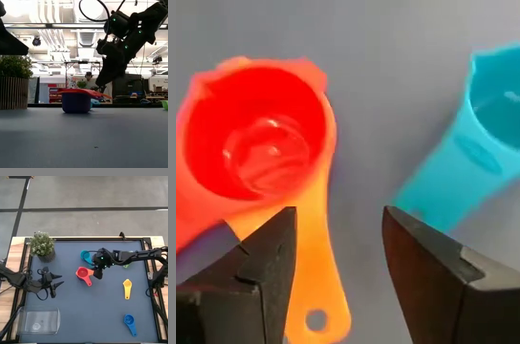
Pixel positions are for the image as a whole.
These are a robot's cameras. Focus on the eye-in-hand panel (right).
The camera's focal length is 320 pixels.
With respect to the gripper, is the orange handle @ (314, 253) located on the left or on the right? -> left
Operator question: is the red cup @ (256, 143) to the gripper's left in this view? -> yes
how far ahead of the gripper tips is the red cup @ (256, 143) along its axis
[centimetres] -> 7.5 cm
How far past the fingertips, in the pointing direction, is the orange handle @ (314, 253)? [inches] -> 0.5 in
